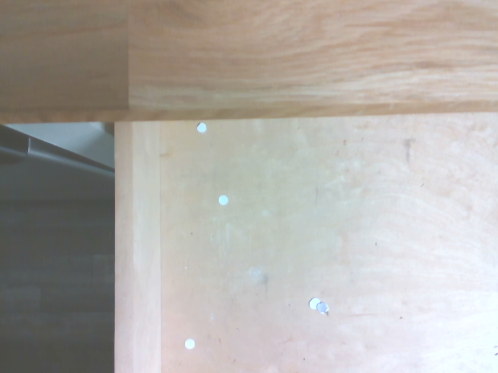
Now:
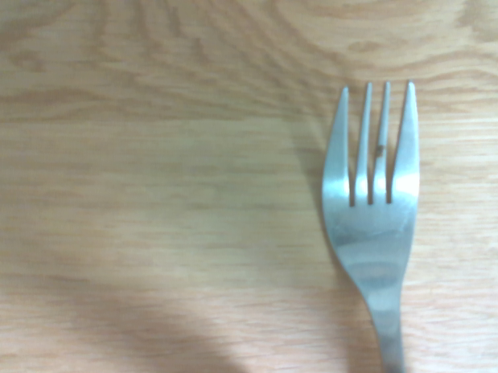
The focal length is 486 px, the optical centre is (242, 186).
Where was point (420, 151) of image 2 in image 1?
out of view
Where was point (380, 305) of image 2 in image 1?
out of view
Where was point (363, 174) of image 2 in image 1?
out of view
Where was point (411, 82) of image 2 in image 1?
out of view
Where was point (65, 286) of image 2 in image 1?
out of view
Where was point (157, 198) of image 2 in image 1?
out of view
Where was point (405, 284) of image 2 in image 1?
out of view
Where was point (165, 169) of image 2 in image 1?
out of view
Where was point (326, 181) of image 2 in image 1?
out of view
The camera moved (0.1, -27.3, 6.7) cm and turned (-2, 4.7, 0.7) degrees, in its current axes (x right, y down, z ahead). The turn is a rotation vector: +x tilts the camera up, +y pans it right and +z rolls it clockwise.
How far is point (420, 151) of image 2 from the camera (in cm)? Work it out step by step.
In image 1: out of view, so can't triangulate
Depth by eye ≈ 14.8 cm
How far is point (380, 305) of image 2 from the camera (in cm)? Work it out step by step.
In image 1: out of view, so can't triangulate
Depth by eye ≈ 14.7 cm
